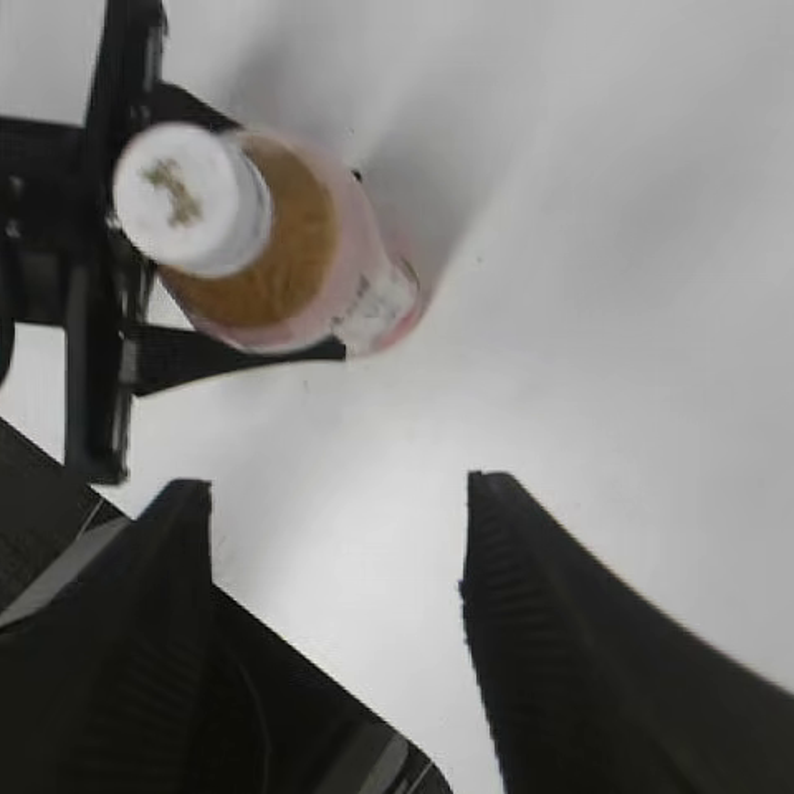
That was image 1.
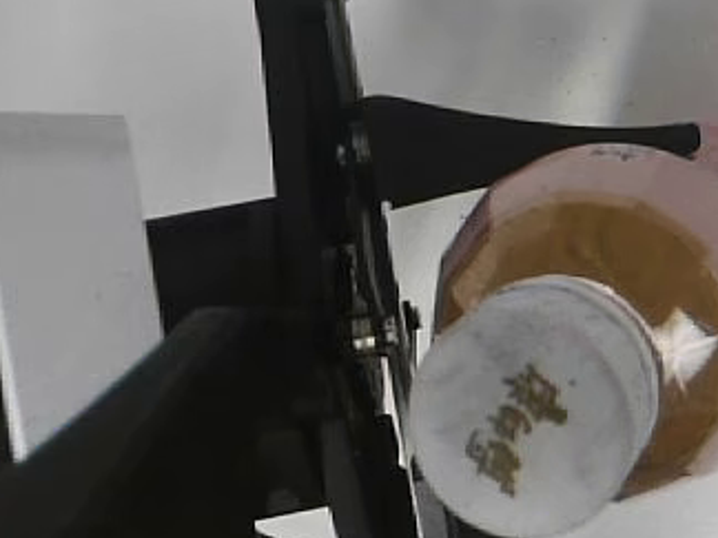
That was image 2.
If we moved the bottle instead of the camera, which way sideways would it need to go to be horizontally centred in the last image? left
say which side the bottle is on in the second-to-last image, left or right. left
